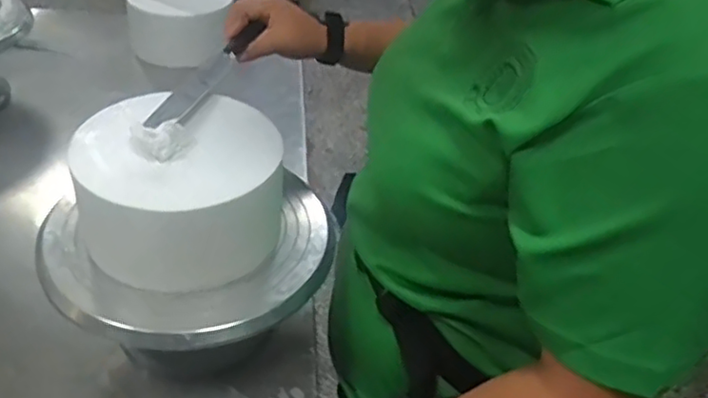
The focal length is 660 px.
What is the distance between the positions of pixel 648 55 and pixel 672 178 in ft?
0.255

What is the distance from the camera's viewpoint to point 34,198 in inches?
33.82

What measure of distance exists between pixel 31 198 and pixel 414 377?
0.569m

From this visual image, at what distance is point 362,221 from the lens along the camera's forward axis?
24.48 inches

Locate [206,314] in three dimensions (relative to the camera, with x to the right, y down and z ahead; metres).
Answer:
(-0.137, 0.107, 0.599)

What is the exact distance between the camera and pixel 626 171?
425 mm

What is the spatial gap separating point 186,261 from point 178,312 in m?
0.056

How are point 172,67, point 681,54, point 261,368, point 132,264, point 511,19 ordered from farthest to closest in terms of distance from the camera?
point 172,67 → point 261,368 → point 132,264 → point 511,19 → point 681,54

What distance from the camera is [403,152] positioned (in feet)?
1.738

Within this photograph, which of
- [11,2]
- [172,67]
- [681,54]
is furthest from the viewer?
[172,67]

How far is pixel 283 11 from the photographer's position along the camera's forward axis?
74.7 cm

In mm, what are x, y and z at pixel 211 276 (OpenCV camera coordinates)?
(-129, 70, 588)

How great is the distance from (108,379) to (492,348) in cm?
39.3

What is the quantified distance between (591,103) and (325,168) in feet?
5.910

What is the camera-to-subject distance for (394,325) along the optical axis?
621mm

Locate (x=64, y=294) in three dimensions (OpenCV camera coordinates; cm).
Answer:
(-26.0, 8.6, 57.3)

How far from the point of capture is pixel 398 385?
2.066ft

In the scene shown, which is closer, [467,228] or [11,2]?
[467,228]

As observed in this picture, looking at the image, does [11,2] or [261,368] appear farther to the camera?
[11,2]

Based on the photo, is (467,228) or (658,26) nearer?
(658,26)

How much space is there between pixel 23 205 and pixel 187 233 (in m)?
0.434

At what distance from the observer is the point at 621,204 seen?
1.424 feet

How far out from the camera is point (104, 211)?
0.537 meters
